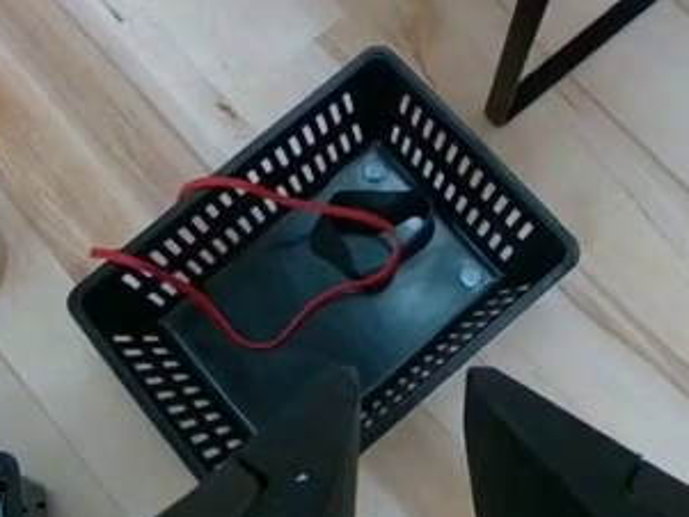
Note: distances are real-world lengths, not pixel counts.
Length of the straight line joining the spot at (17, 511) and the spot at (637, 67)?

Straight line: 31.4 centimeters.

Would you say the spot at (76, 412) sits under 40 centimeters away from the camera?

yep

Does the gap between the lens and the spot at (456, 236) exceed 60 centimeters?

nope

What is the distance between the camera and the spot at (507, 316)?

Maybe 26.0 centimeters.

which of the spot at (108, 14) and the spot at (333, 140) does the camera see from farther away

The spot at (108, 14) is the farther one.

